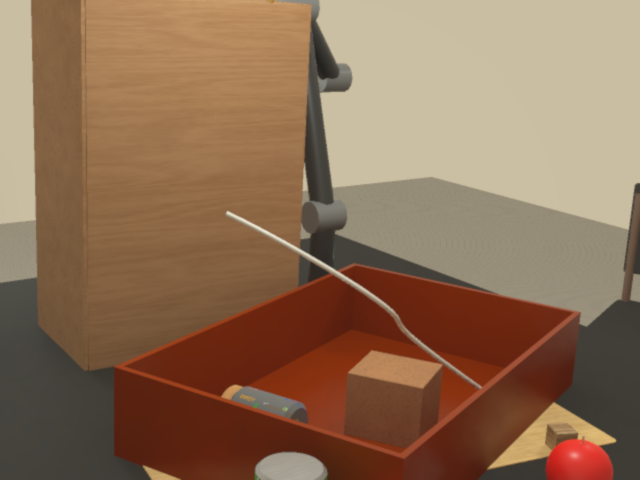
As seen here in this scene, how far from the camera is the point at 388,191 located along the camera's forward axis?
7.022 metres

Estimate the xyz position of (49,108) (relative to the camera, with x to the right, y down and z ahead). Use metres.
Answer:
(-0.416, -0.202, 1.541)

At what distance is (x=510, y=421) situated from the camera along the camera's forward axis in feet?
4.354

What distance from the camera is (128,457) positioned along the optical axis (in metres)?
1.252

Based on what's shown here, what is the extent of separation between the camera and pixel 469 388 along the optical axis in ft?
5.001

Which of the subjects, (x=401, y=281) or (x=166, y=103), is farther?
(x=401, y=281)

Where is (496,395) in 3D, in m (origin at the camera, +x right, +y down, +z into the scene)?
(0.221, 0.195, 1.258)

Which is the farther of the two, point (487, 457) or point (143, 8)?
point (143, 8)

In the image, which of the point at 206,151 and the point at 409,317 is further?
the point at 409,317

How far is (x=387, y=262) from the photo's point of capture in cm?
218.7

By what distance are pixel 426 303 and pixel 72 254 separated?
57.6cm

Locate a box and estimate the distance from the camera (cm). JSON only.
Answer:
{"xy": [392, 399], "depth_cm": 130.9}

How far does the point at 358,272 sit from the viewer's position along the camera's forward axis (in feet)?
5.650

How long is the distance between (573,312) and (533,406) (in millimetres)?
197

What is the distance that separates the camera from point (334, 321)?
169.1 cm

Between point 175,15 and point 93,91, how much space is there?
0.542 ft

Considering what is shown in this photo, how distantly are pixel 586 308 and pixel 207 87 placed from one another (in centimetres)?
351.3

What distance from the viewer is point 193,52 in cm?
149.0
